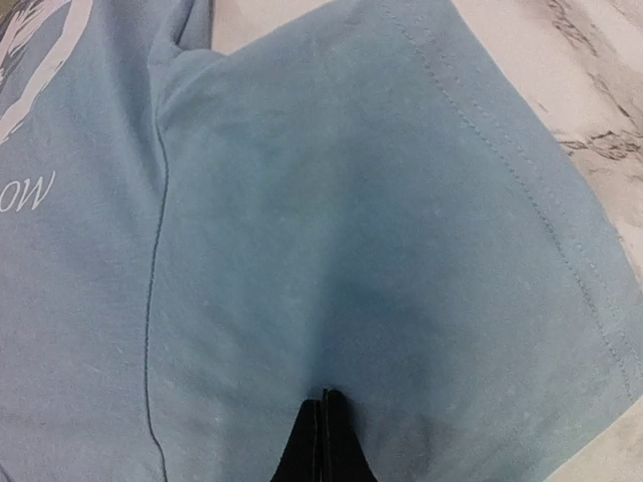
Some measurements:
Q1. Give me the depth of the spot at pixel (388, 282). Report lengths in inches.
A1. 3.6

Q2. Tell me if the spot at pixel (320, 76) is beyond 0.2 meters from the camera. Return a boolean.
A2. False

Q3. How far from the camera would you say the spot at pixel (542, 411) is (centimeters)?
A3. 7.9

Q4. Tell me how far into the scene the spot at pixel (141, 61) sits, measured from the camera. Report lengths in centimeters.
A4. 11.1

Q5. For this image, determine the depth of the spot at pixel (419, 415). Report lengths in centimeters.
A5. 8.5

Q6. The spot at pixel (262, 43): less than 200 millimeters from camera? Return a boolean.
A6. True

